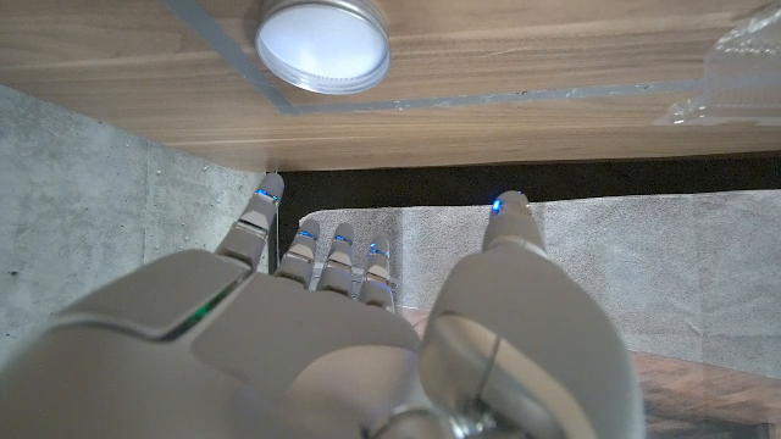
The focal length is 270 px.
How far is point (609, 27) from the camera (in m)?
0.168
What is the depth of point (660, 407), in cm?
41.0
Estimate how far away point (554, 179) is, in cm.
46.4
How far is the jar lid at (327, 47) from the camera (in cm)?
17.3
